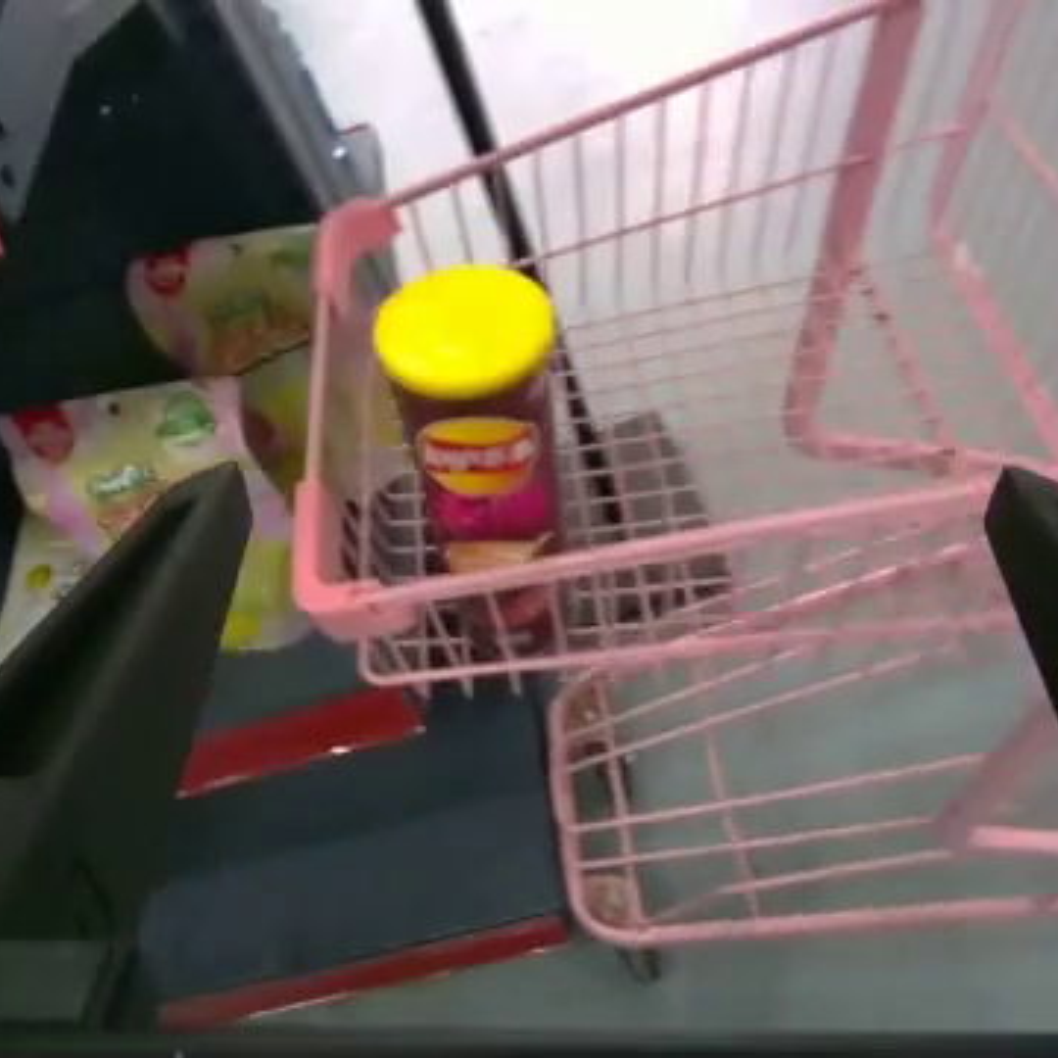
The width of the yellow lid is 6.7 centimetres.
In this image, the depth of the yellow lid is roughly 37.1 centimetres.
